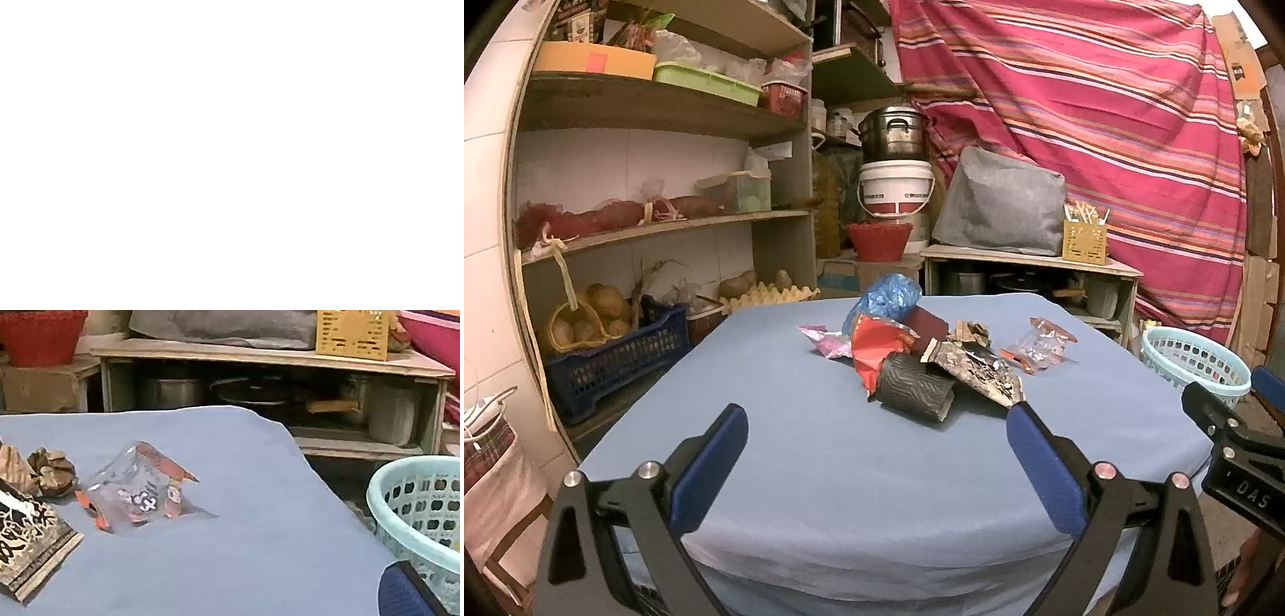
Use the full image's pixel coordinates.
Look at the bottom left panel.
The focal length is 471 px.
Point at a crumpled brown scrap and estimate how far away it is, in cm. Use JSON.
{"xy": [52, 473], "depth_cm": 42.6}
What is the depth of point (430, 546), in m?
0.29
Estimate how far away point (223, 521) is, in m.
0.39
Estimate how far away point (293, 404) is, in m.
1.05
